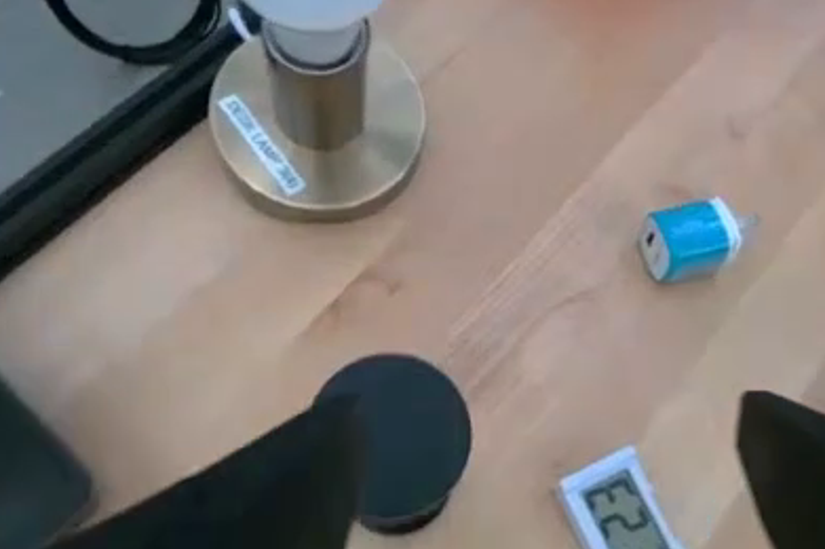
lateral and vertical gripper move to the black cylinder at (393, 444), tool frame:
left 4 cm; down 5 cm
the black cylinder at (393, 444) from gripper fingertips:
9 cm
